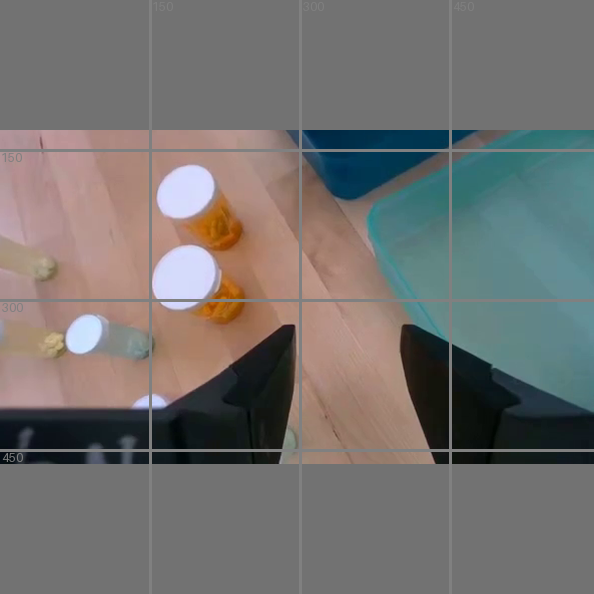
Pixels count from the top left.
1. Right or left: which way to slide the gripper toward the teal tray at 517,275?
Right.
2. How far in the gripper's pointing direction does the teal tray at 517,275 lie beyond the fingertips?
133 millimeters.
